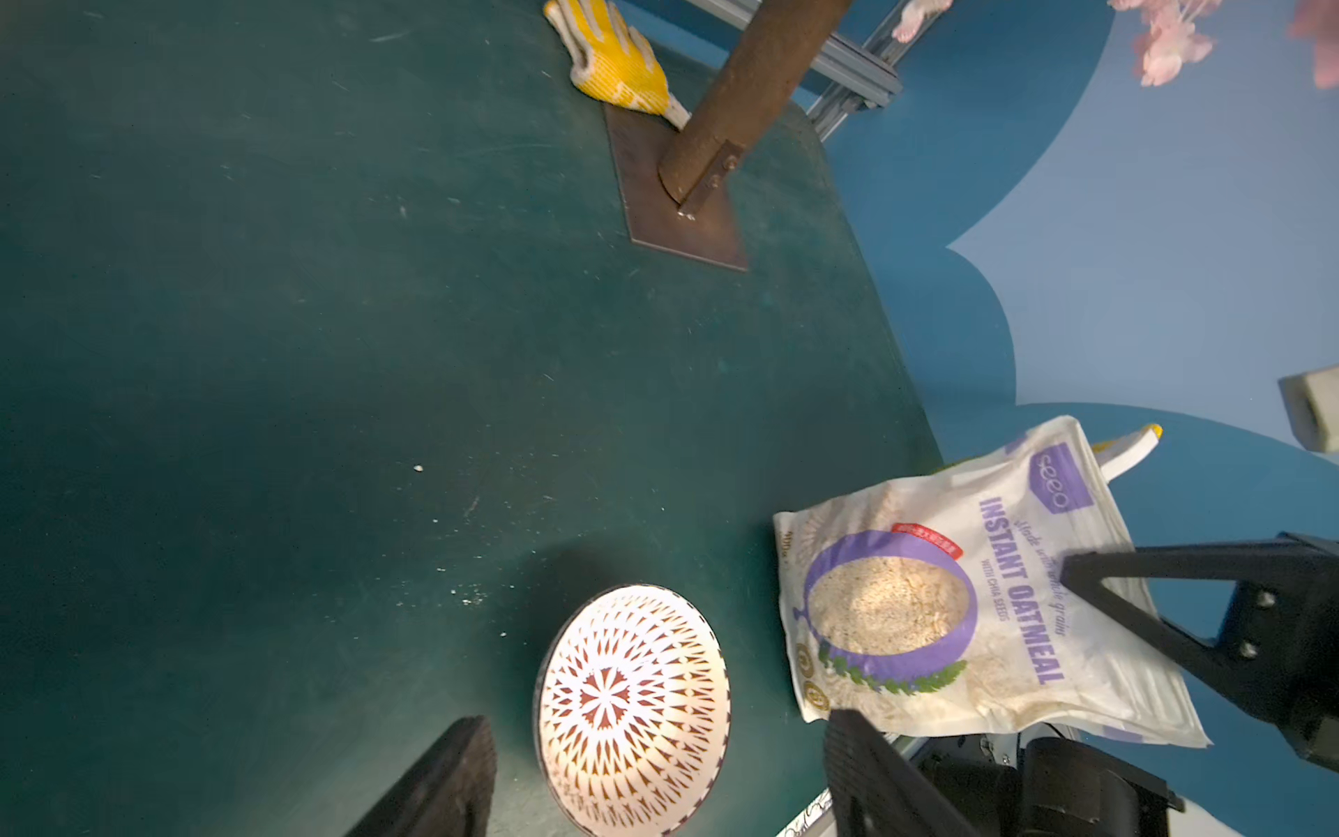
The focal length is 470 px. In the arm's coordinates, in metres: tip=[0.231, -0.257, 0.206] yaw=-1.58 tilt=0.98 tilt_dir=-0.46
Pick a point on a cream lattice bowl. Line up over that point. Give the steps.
Cream lattice bowl: pixel (634, 687)
Where the gripper would land: (460, 677)
Offset right in the image ≈ 0.098 m
Offset up in the image ≈ -0.007 m
Image right, in the arm's axes = (cos(yaw), sin(yaw)) = (cos(-1.58), sin(-1.58)) = (-0.009, -1.000)
Image up, in the arm's axes = (-sin(yaw), cos(yaw)) = (1.000, -0.009)
Move = offset right × image right + offset up × image up = 0.098 × (-0.009, -1.000) + (-0.007) × (1.000, -0.009) = (-0.008, -0.098) m
Target = tip + move = (0.231, -0.257) + (-0.008, -0.098) = (0.223, -0.355) m
Distance to move = √((-0.008)² + (-0.098)²) = 0.098 m
Lined up to begin with (within 0.02 m)? 0.098 ≥ 0.02, so no
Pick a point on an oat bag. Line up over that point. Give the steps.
Oat bag: pixel (941, 635)
Where the gripper would land: (460, 677)
Offset right in the image ≈ 0.233 m
Offset up in the image ≈ 0.019 m
Image right, in the arm's axes = (cos(yaw), sin(yaw)) = (cos(-1.58), sin(-1.58)) = (-0.009, -1.000)
Image up, in the arm's axes = (-sin(yaw), cos(yaw)) = (1.000, -0.009)
Move = offset right × image right + offset up × image up = 0.233 × (-0.009, -1.000) + 0.019 × (1.000, -0.009) = (0.017, -0.233) m
Target = tip + move = (0.231, -0.257) + (0.017, -0.233) = (0.248, -0.490) m
Distance to move = √(0.017² + (-0.233)²) = 0.234 m
Lined up to begin with (within 0.02 m)? 0.234 ≥ 0.02, so no
